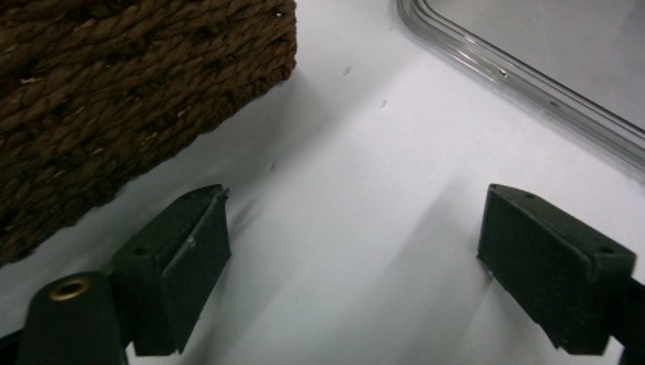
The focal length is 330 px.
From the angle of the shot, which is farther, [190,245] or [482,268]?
[482,268]

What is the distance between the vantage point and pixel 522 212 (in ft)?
0.237

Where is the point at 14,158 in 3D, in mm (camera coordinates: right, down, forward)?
(-74, -6, 79)

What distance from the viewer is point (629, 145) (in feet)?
0.389

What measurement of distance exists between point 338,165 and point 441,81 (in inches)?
2.33

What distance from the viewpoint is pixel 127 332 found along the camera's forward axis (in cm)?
5.8

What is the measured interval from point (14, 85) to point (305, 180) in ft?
0.249

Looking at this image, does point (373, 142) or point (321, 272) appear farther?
point (373, 142)

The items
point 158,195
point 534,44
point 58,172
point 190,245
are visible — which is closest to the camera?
point 190,245

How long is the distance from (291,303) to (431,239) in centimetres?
4.7

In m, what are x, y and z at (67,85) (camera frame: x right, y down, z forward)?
(-0.061, -0.023, 0.078)

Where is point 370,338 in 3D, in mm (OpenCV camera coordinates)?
(13, 42, 89)

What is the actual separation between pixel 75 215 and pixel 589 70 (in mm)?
200

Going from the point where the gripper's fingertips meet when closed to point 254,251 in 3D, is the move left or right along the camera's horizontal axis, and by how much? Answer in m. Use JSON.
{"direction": "left", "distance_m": 0.030}

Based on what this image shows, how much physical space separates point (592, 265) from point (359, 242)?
57 mm

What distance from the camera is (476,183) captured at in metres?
0.112

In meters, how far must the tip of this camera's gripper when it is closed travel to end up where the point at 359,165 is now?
0.014

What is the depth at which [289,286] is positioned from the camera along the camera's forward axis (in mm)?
95

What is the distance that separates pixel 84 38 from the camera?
0.244ft

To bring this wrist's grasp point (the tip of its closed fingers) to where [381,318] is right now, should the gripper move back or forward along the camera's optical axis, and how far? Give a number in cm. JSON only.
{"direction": "back", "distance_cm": 2.2}

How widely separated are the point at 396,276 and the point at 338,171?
0.039 m

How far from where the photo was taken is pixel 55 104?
7.8 cm

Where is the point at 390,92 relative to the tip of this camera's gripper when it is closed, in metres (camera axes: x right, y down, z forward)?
(0.017, -0.044, 0.018)

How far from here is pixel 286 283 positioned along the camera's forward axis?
96mm

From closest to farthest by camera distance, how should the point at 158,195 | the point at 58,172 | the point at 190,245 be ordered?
the point at 190,245 → the point at 58,172 → the point at 158,195

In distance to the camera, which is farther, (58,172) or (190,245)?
(58,172)

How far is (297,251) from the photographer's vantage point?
0.100m
